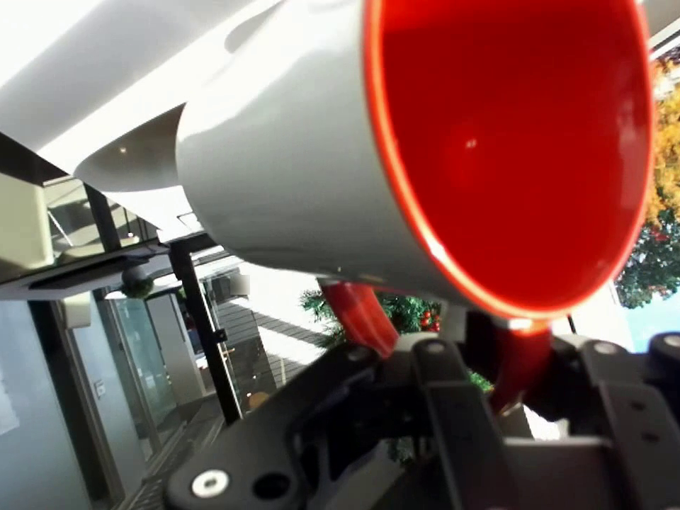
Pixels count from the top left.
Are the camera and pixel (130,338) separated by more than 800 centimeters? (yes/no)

no

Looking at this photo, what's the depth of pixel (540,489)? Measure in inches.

3.3 inches

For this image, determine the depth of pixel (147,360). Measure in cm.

442.8 centimeters

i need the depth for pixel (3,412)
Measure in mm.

3600 millimeters

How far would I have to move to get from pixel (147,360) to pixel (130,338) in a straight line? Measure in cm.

23.5 centimeters

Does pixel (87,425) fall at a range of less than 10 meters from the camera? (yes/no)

yes

